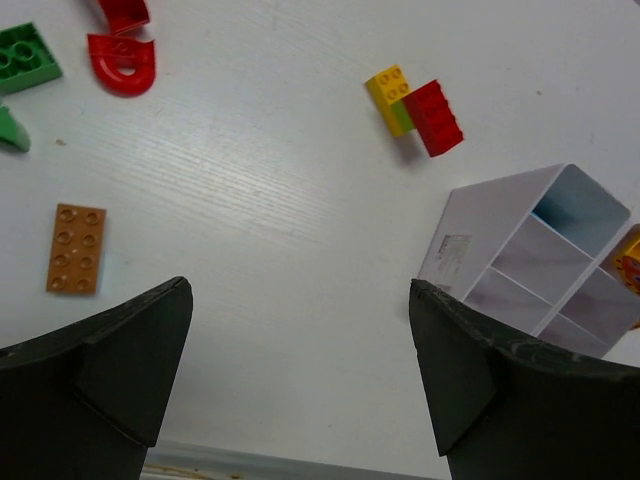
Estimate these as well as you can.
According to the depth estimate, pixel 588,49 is 53 cm from the camera.
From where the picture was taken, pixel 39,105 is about 30 cm away.
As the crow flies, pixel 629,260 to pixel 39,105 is 53 cm.
